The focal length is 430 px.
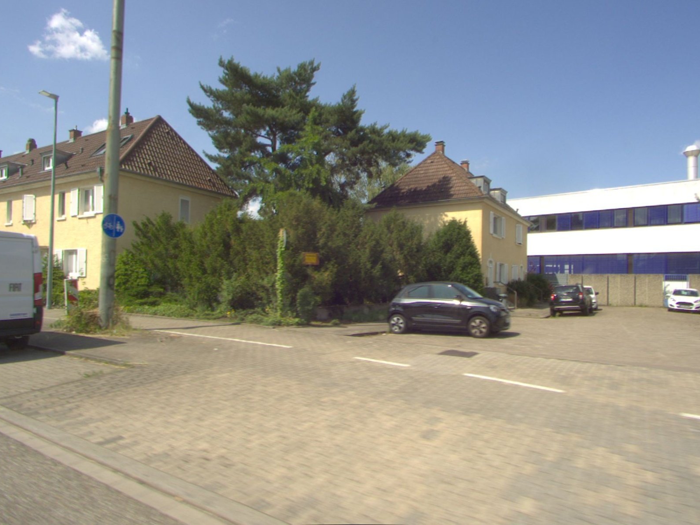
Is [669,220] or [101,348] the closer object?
[101,348]

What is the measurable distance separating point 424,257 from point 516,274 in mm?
13952

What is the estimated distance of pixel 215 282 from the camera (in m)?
15.6

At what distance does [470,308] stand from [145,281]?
1266cm

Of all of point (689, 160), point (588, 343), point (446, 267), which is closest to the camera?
point (588, 343)

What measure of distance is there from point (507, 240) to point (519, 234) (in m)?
2.82

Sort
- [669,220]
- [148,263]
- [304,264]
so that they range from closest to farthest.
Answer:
1. [304,264]
2. [148,263]
3. [669,220]

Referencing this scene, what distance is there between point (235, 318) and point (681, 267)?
38345 millimetres

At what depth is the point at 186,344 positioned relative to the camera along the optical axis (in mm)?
8411

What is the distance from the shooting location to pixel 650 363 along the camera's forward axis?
774 centimetres

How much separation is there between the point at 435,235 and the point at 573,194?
2442cm

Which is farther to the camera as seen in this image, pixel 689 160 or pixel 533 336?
pixel 689 160

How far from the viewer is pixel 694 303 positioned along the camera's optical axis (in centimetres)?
2554

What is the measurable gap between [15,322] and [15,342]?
2.91ft

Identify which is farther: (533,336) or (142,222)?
(142,222)

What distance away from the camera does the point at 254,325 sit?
39.0 feet

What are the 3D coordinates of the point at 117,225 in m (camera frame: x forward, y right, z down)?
(10.76, -5.81, -0.89)

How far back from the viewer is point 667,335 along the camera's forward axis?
13022 mm

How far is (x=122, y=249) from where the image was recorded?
66.4 feet

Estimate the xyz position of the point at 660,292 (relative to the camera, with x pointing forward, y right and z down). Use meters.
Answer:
(31.91, 23.20, 2.19)

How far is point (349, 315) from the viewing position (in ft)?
52.5

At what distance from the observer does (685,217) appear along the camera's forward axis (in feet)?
117

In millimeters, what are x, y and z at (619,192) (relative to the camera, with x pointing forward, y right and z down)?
(38689, 24254, -6082)
